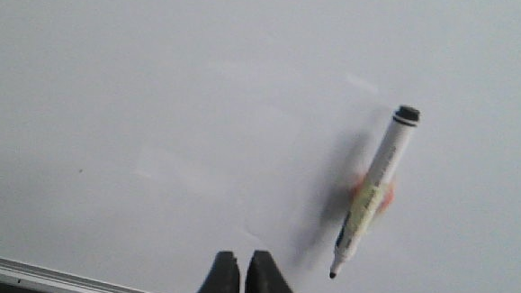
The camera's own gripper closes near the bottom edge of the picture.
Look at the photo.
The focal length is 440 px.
* **the marker at 367,201 depth estimate:** 29 cm.
* **the whiteboard at 164,114 camera depth:** 26 cm.
* **left-right and up-down from the gripper's centerline to the whiteboard at 164,114:** Left 5 cm / up 0 cm.
* **the marker at 367,201 offset from gripper (L/R):** Right 8 cm.
